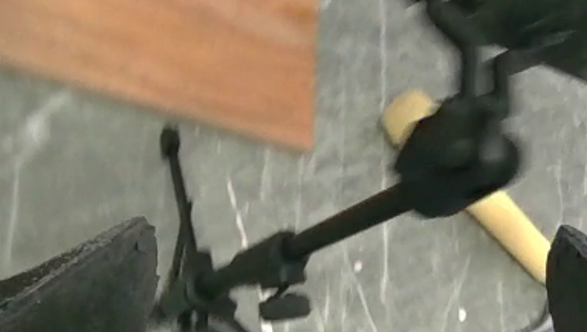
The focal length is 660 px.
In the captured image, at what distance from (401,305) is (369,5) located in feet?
0.873

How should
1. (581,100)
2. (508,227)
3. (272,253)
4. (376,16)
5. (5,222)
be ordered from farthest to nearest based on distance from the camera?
(581,100), (376,16), (508,227), (5,222), (272,253)

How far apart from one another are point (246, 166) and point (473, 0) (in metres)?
0.288

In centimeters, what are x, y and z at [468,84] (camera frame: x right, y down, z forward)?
(5.2, -2.4, 19.2)

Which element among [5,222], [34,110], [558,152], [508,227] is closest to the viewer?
[5,222]

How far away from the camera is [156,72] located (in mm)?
442

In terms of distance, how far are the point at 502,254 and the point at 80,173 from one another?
1.180 ft

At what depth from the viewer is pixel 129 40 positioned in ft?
1.439

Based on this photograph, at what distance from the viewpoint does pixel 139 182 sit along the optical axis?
42.5 centimetres

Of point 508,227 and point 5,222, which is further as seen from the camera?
point 508,227

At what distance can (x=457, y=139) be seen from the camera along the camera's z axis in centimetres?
18.6

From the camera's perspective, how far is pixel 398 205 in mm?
213

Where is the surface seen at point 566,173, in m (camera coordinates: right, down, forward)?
(0.287, 0.008, 0.663)

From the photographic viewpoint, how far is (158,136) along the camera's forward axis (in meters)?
0.441

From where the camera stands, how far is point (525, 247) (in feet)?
1.830

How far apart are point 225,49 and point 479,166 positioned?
318 millimetres

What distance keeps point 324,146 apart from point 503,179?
1.064ft

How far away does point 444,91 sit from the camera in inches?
23.81

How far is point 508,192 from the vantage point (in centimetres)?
60.6

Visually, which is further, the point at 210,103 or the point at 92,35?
the point at 210,103

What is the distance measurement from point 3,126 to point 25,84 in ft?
0.097

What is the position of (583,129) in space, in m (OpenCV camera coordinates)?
(0.327, -0.041, 0.710)

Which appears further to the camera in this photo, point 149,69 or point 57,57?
point 149,69
